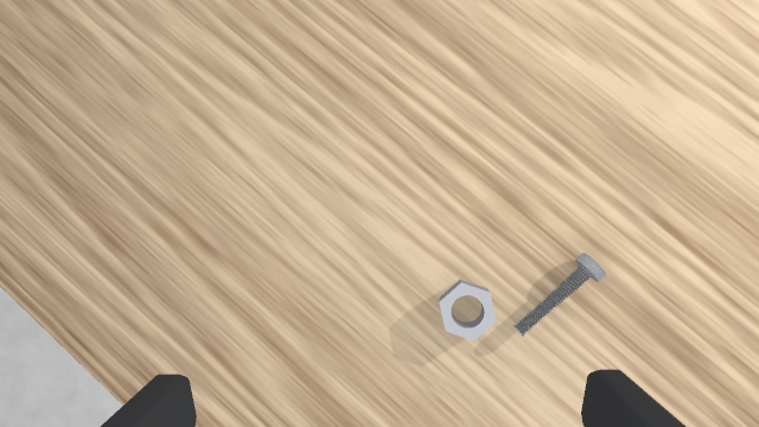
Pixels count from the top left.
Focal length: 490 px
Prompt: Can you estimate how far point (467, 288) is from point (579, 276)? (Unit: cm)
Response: 7

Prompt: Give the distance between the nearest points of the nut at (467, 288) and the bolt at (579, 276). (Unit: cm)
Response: 1

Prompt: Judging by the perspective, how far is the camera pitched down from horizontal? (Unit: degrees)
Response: 83

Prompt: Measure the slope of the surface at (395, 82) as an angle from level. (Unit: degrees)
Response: 0

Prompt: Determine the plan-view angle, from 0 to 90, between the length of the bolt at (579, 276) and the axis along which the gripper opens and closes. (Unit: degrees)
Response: 42

